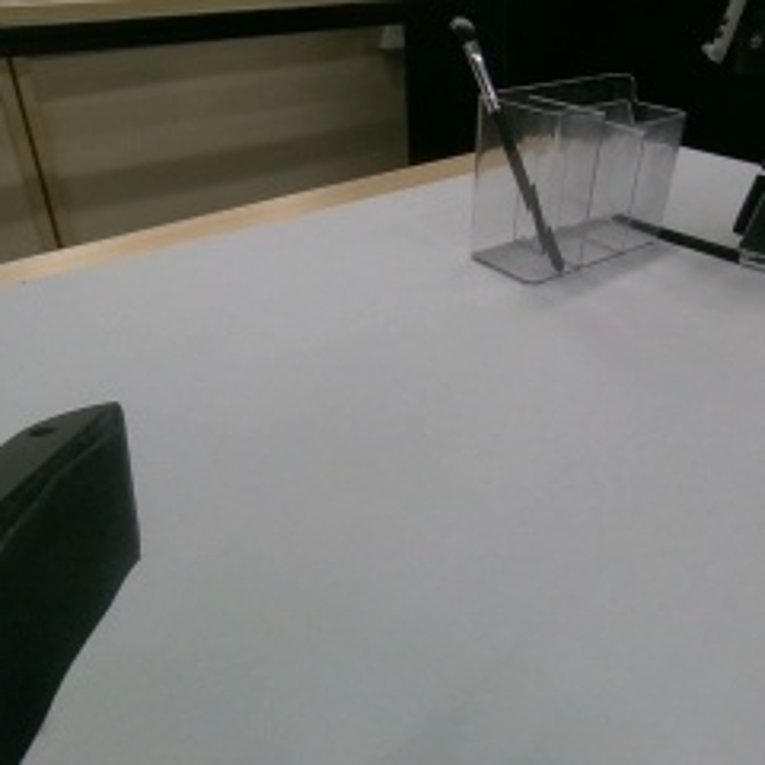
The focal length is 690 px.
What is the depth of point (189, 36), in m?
1.068
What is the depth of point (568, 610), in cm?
21.7
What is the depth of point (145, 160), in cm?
146.9
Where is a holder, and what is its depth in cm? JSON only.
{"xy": [597, 141], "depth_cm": 38.7}
